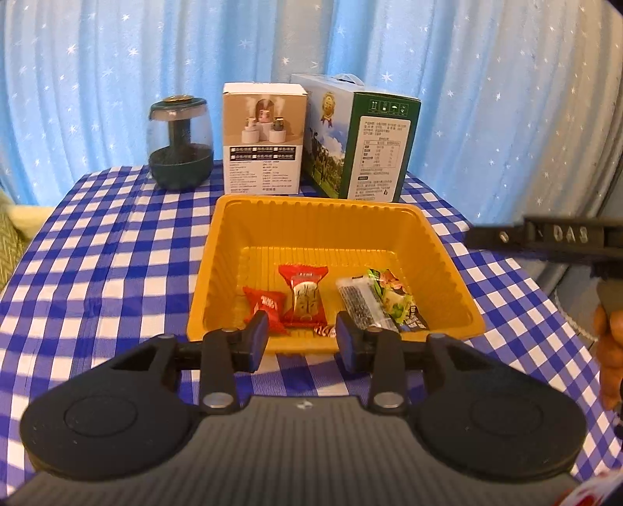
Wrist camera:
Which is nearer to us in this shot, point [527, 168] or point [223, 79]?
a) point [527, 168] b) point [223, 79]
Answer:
b
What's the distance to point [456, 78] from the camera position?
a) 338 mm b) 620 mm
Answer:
b
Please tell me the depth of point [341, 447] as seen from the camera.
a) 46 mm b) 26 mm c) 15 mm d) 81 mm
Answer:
a
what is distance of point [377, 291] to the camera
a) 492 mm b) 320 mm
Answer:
b
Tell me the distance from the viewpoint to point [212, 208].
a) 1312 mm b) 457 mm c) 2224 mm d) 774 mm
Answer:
b
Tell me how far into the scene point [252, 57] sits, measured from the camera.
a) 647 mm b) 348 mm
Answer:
a
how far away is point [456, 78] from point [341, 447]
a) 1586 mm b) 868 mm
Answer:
b
